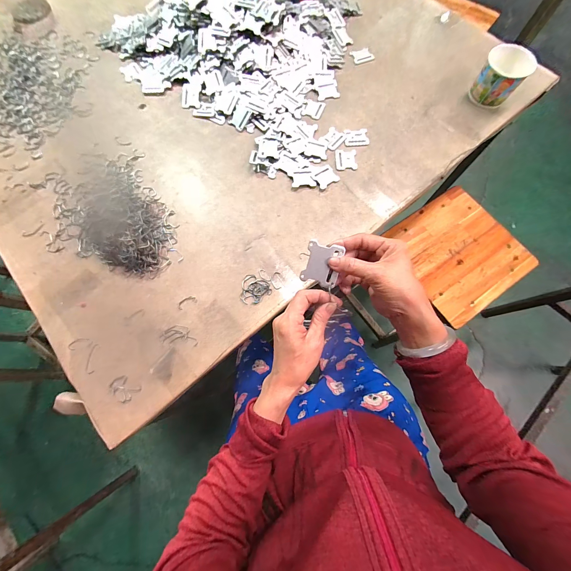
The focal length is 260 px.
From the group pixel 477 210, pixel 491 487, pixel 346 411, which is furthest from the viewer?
pixel 477 210

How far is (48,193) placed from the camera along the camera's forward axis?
0.54 meters

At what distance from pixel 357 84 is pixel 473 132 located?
284mm

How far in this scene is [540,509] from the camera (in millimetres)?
221

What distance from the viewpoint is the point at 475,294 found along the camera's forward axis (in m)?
0.64

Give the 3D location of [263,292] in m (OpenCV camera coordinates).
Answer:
(-0.041, 0.013, 0.474)

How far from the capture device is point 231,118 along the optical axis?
1.918 ft

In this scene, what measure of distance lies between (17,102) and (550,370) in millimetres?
2070

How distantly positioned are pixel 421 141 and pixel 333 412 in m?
0.58

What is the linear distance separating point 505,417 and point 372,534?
204mm

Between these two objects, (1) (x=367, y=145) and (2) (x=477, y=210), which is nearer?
(1) (x=367, y=145)

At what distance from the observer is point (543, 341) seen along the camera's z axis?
1152 mm

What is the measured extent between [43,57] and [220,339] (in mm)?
866

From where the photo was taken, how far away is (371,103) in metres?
0.60

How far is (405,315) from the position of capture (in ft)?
0.92

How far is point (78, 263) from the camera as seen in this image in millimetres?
499

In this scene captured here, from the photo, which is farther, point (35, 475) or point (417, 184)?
point (35, 475)

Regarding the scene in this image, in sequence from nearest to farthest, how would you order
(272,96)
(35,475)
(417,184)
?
(417,184), (272,96), (35,475)

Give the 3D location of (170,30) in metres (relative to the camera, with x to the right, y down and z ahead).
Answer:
(-0.277, -0.615, 0.620)

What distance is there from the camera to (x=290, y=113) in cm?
58.3

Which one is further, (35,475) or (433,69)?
(35,475)

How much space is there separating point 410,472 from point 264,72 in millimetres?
816

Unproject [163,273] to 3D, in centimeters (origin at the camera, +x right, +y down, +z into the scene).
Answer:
(-23.1, -2.3, 48.7)
